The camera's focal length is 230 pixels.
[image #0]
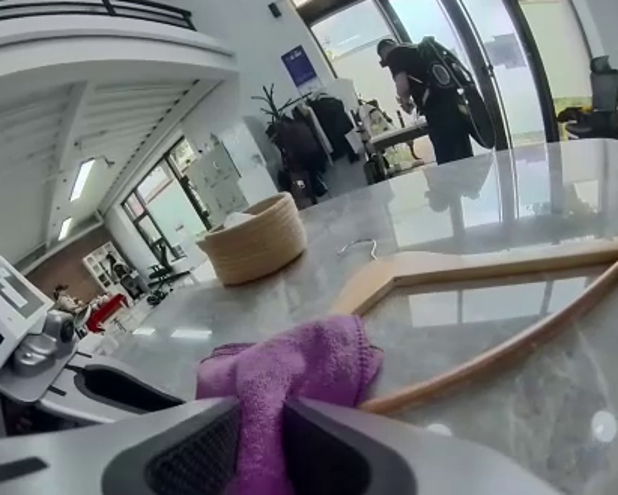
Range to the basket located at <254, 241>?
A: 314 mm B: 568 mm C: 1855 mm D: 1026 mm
A

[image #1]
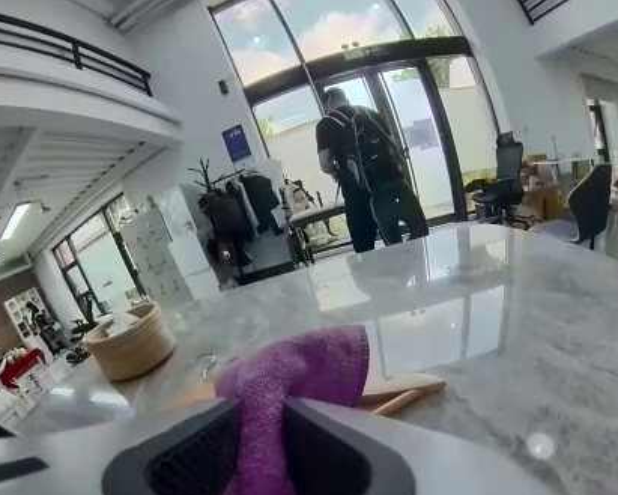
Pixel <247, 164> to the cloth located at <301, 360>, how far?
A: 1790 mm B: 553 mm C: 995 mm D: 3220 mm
D

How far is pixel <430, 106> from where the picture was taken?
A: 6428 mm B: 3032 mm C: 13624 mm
B

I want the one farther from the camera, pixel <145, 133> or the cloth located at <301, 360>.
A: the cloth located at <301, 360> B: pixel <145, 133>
B

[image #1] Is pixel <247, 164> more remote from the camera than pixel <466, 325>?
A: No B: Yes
B

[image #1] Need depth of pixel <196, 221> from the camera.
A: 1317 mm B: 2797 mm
B

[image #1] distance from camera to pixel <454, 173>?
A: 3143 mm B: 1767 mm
A

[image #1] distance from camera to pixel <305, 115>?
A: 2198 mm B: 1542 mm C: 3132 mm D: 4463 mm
C

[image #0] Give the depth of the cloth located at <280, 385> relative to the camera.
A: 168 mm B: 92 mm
B

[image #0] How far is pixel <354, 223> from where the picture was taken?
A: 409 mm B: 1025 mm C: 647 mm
A

